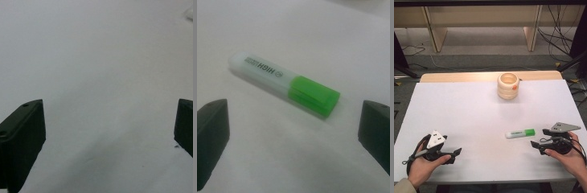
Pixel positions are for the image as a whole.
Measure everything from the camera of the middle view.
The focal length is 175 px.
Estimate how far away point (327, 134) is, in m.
0.14
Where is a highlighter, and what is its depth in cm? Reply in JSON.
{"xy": [284, 84], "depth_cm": 16.5}
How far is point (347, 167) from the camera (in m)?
0.13
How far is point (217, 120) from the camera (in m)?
0.08
